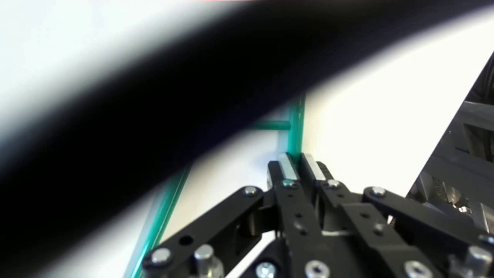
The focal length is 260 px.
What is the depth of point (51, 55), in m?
0.144
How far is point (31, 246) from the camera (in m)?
0.176
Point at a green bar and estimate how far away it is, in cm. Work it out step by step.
Position in the image: (264, 124)
Endpoints: (251, 125), (290, 125)
Span in pixels = 290 - 251 = 39 px
True span: about 2.3 cm
Distance = focal length * true span / span in pixels = 260 * 2.3 / 39 = 15.3 cm
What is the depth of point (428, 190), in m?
0.921
